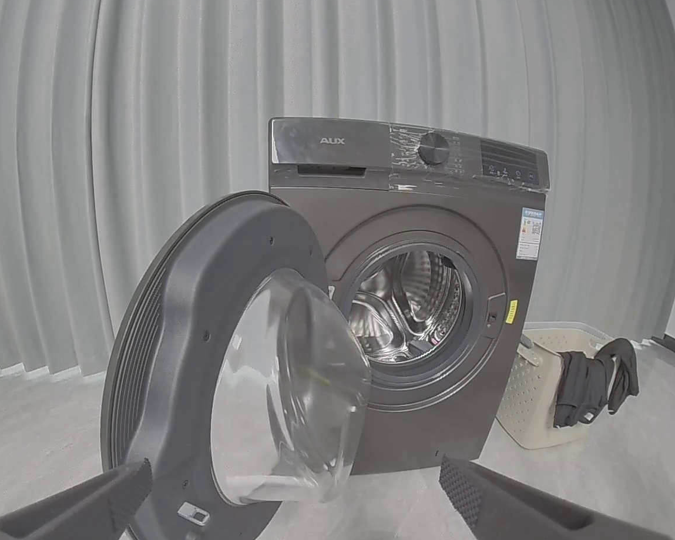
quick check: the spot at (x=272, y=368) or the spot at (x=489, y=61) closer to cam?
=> The spot at (x=272, y=368).
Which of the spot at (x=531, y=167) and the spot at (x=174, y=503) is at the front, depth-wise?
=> The spot at (x=174, y=503), I think.
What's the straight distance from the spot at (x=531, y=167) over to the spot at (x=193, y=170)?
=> My estimate is 97 cm.
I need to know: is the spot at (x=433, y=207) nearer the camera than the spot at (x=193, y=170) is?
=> Yes
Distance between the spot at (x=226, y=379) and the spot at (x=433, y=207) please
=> My estimate is 50 cm.
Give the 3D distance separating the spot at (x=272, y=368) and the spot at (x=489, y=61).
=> Estimated: 144 cm.
